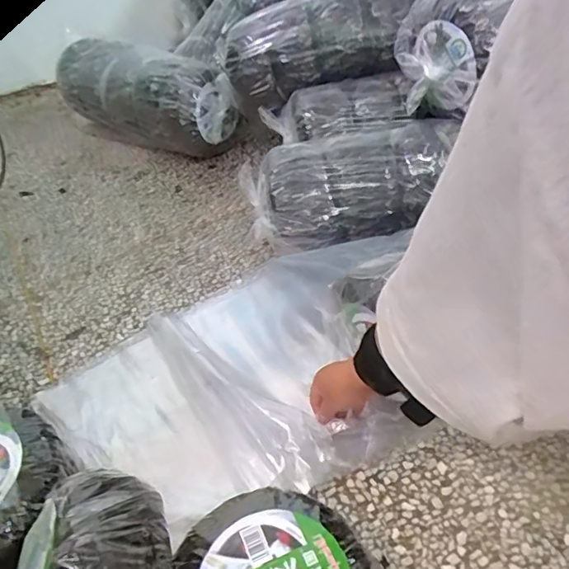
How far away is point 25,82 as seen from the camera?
1507mm

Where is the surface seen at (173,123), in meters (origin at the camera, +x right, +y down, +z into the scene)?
(-0.235, -0.341, 1.084)

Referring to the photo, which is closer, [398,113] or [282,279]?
[282,279]

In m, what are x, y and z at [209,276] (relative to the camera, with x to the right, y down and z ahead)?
(-0.132, -0.014, 0.904)

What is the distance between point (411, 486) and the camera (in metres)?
0.606

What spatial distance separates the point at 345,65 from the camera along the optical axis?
99.6cm

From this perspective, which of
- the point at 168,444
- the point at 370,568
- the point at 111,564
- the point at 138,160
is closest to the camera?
the point at 111,564

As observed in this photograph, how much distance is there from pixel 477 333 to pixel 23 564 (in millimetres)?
448

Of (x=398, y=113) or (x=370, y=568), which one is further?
(x=398, y=113)

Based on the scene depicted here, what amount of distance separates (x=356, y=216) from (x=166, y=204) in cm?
46.7

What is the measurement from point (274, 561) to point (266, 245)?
593 millimetres

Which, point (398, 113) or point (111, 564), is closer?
point (111, 564)

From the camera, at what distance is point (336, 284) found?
61.8cm

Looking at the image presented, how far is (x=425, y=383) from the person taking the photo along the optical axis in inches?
13.85

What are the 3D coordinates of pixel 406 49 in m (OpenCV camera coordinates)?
(0.205, -0.396, 0.864)

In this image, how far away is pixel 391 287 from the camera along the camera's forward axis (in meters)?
0.392

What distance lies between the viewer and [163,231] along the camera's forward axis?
1.001 m

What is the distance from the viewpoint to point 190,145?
3.639ft

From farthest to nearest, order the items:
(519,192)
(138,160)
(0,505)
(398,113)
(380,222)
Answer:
(138,160)
(398,113)
(380,222)
(0,505)
(519,192)

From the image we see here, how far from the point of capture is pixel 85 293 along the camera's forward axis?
0.881 meters

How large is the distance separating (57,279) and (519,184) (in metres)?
0.860

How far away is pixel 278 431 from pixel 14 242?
0.678m

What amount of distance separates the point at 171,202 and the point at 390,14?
564mm
